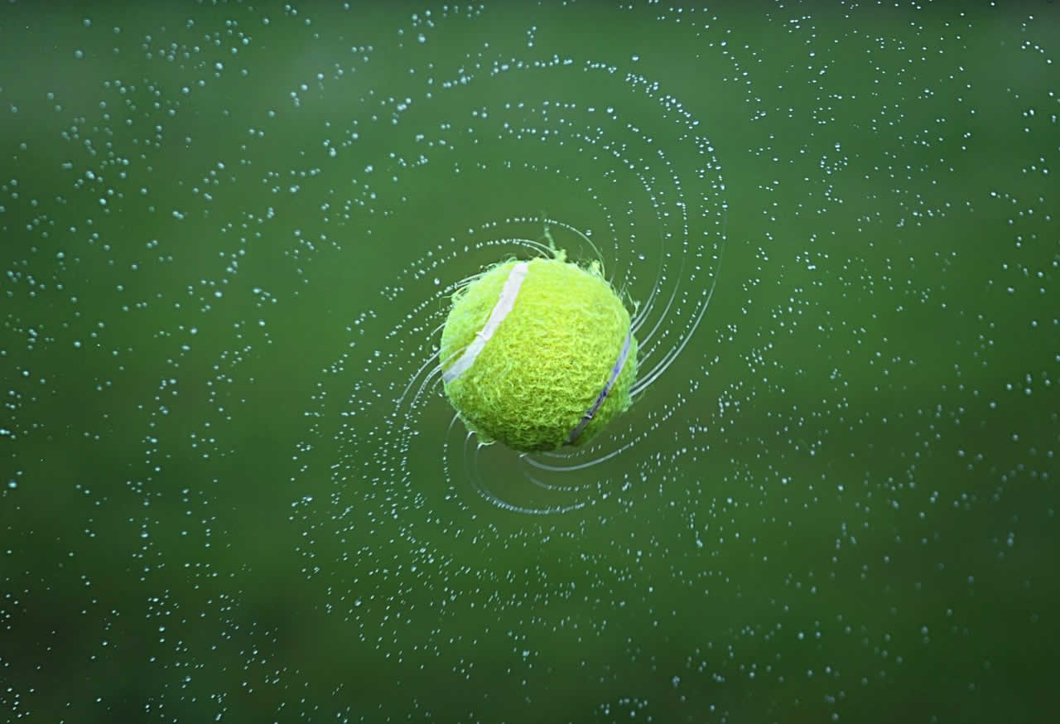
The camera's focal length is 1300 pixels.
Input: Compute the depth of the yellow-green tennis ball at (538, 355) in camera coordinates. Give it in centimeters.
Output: It's 44.1 cm away.
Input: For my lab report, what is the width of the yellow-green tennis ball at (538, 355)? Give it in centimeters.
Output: The yellow-green tennis ball at (538, 355): about 6.7 cm.
